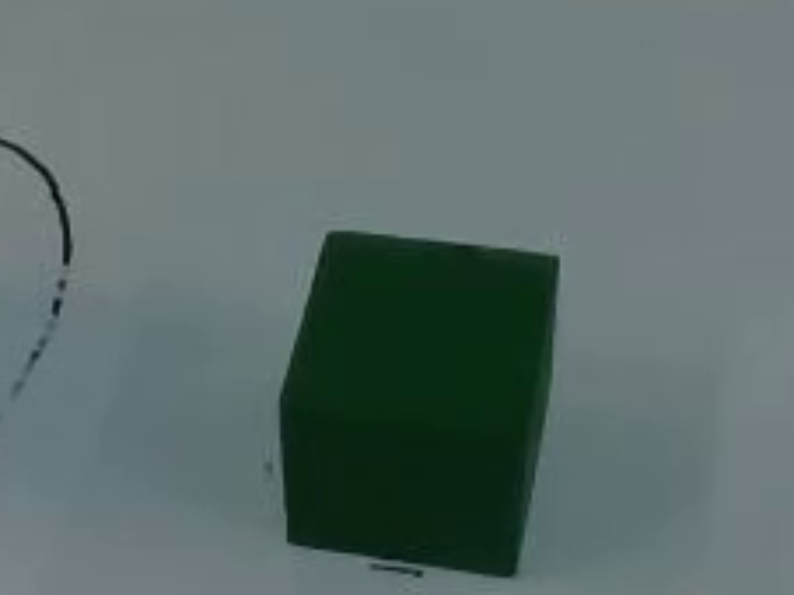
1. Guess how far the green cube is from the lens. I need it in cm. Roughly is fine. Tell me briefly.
Depth: 41 centimetres.
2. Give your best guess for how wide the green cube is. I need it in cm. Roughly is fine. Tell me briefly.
About 5 centimetres.
